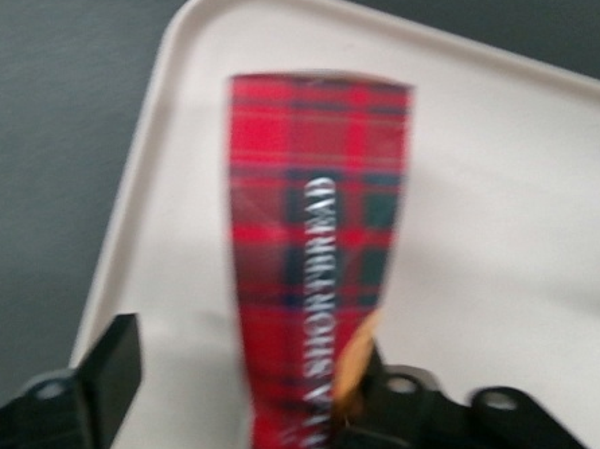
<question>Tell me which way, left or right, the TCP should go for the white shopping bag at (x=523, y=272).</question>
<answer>I'd need a view that shows the white shopping bag, and this one doesn't.</answer>
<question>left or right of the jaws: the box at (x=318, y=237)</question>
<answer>Right!</answer>
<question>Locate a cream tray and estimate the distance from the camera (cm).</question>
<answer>(x=540, y=237), 21.8 centimetres</answer>
